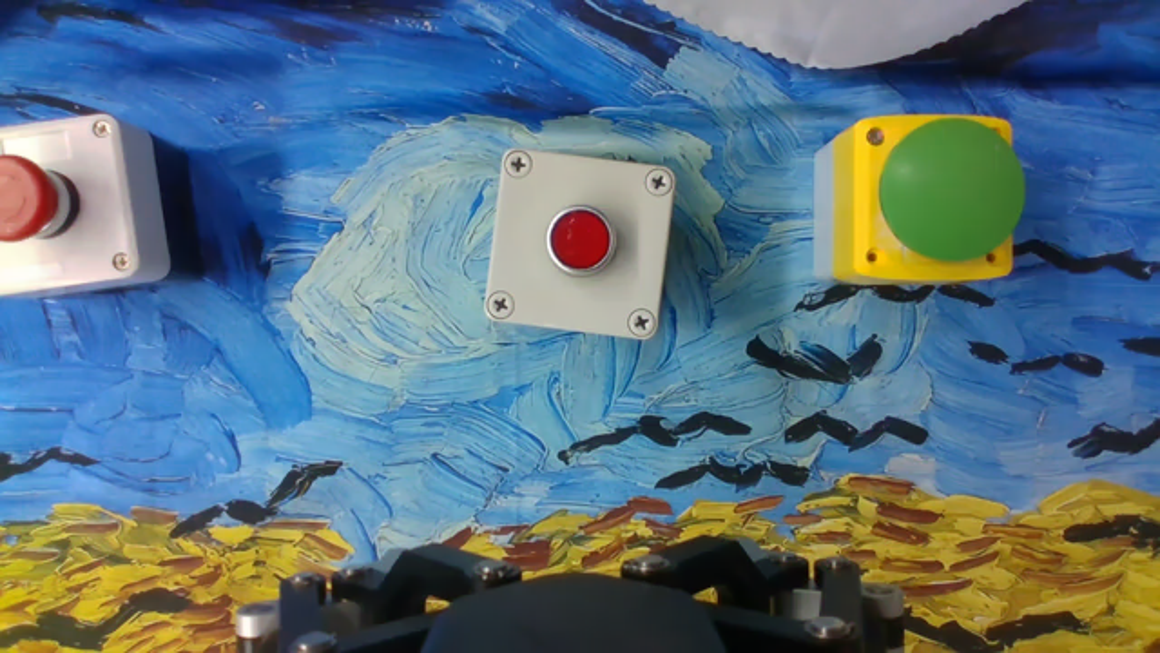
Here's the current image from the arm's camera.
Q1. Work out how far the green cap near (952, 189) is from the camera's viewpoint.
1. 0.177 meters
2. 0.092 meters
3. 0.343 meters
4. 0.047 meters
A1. 3

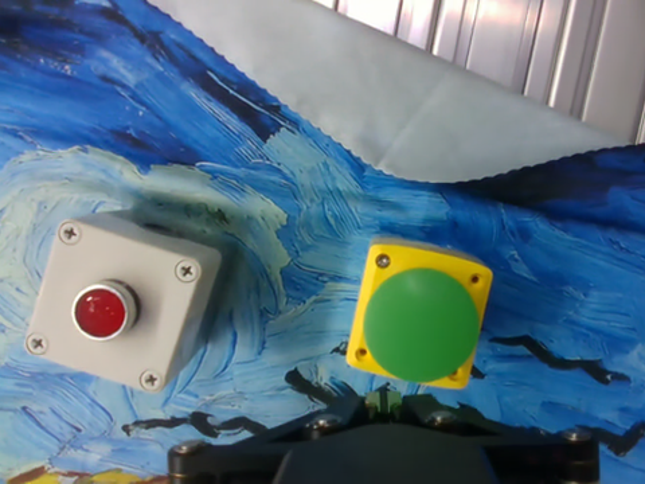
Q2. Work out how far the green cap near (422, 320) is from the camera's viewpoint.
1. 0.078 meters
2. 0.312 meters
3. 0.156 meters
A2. 2

